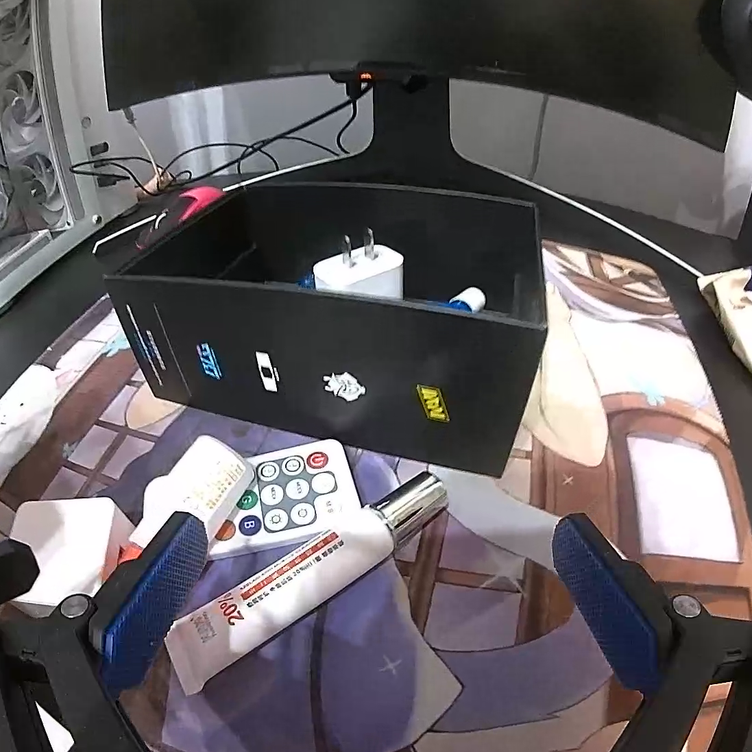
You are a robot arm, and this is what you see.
Of the right or left border of the picture, which does the white tube near <214, 635> sit away from?
=> right
Would the white tube near <214, 635> be in the half of this photo touching the neighbouring image if the neighbour went on the right?
=> no
